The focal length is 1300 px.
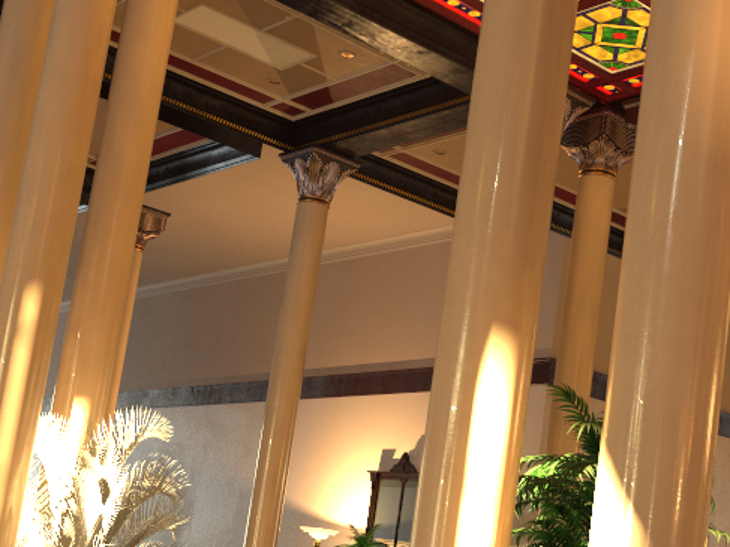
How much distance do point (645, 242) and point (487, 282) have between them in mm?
726

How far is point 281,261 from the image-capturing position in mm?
21162

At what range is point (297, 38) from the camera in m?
12.5

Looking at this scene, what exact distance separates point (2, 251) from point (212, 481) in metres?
13.1

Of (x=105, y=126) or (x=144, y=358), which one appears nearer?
(x=105, y=126)

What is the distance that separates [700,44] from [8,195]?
5570mm

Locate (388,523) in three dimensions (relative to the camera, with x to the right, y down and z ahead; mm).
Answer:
(382, 3365, 17328)

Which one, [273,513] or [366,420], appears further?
[366,420]

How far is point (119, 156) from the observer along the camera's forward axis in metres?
9.11

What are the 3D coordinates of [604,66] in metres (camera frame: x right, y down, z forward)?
(2.18, -1.88, 12.00)

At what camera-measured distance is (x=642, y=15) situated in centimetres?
1093

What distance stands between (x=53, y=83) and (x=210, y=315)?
14.6 meters

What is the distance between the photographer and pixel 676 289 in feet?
12.7

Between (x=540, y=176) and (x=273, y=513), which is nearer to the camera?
(x=540, y=176)

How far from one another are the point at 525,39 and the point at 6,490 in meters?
4.25

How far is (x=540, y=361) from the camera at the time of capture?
52.5ft

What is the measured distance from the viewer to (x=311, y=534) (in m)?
17.3

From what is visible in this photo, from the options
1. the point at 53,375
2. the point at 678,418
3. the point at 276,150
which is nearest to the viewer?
the point at 678,418

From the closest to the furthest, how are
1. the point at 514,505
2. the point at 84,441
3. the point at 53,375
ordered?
1. the point at 514,505
2. the point at 84,441
3. the point at 53,375

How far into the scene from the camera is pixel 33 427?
25.0 feet

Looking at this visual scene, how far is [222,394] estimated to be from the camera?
2152 centimetres

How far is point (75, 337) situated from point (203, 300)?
1404cm

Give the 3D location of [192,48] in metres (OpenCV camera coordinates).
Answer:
(-1.67, -2.16, 13.08)
